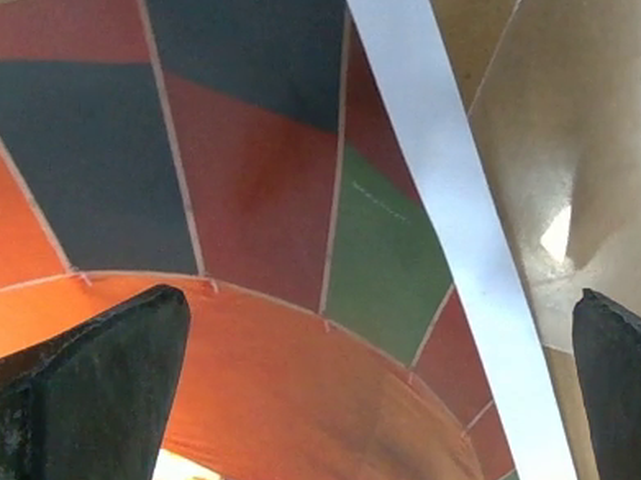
The estimated depth of the spot at column 615, row 469 from the camera is 0.115m.
From the lens, the spot at column 166, row 243 is about 0.179m away.
The range from the camera to the spot at column 43, row 10 is 0.152m.
Of the spot at column 282, row 258 and the spot at column 343, row 105, the camera is farther from the spot at column 282, row 258.
Measured from the camera, the farther of the spot at column 354, row 195 and the spot at column 527, row 27 is the spot at column 354, row 195.
